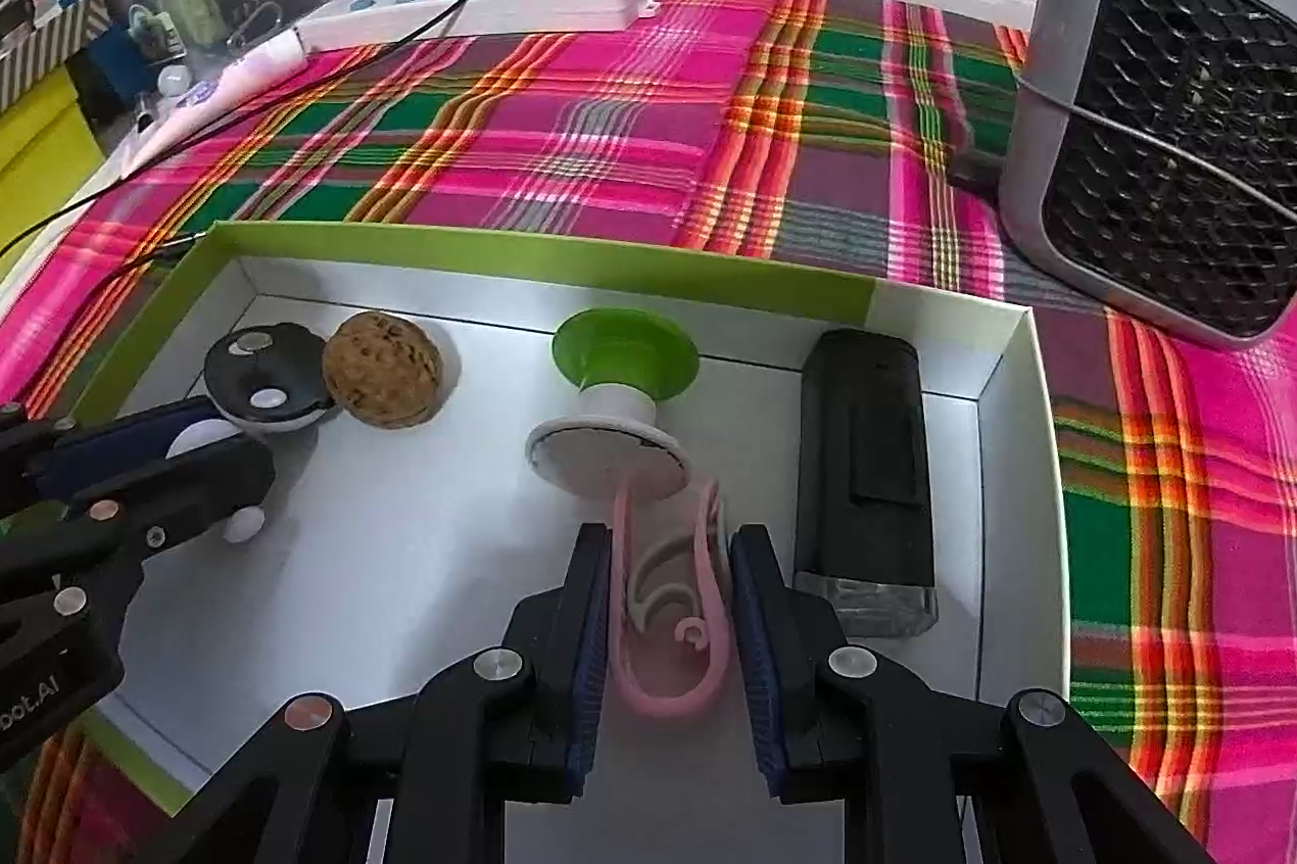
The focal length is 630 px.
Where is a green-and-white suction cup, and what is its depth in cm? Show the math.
Location: (627, 362)
Edges: (605, 499), (620, 307)
Size in pixels = sqrt((620 - 605)**2 + (499 - 307)**2) = 193 px
Physical size ~ 4.0 cm
Depth = focal length * physical size / size in pixels = 630 * 4.0 / 193 = 13.1 cm
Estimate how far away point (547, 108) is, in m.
0.25
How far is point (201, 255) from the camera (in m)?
0.16
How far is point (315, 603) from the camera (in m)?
0.13
